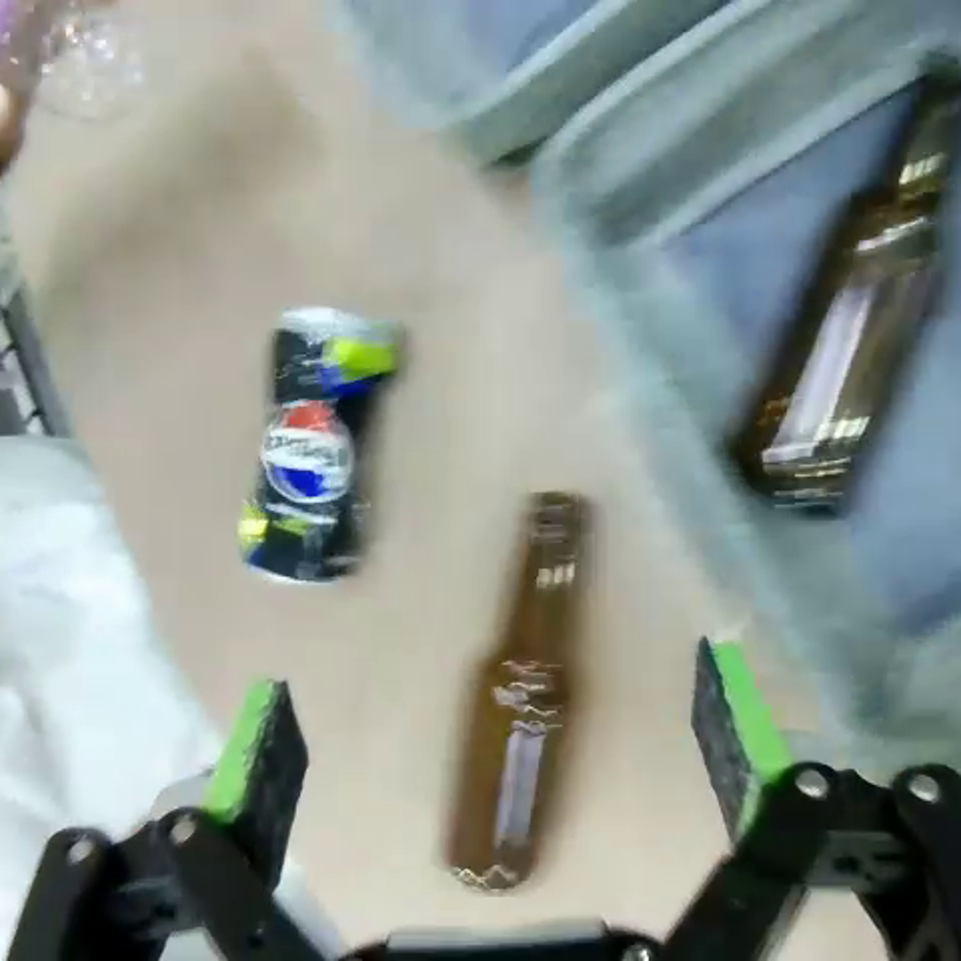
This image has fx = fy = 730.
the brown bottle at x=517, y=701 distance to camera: 30.7 centimeters
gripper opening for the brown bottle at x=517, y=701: 4.3 centimeters
